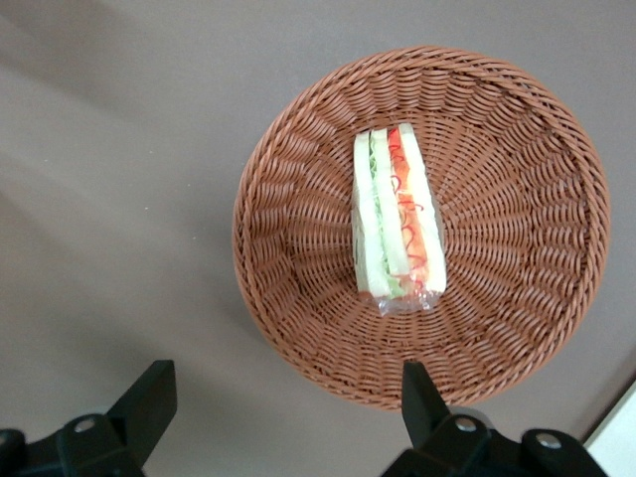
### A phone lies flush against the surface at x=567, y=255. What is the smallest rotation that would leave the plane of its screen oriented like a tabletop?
64°.

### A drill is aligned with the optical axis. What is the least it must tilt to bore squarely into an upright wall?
80°.

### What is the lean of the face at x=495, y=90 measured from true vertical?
23°.

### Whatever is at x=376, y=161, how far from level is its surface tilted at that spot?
46°.

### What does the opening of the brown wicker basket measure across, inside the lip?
27.3 centimeters.

